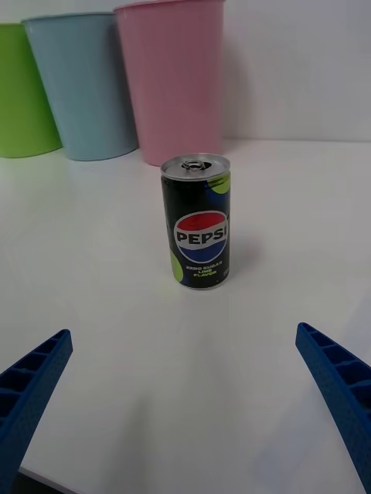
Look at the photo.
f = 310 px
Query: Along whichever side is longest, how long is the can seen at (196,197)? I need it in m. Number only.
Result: 0.112
